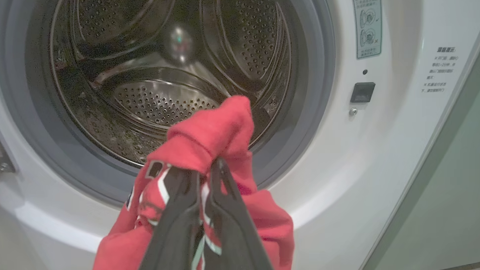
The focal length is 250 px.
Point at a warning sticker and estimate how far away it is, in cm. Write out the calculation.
Position in the image: (369, 45)
Edge pixels: (354, 13), (381, 10)
Apparent span = √((381 − 354)² + (13 − 10)²) = 27 px
True span ≈ 2.5 cm
Depth = focal length × true span ÷ apparent span = 250 × 2.5 ÷ 27 = 23.1 cm
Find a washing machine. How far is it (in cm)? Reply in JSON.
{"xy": [316, 25], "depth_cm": 21.8}
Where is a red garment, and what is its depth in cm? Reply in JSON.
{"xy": [210, 135], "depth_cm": 9.4}
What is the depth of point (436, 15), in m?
0.20
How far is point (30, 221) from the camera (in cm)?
31.3
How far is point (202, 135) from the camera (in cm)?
9.2
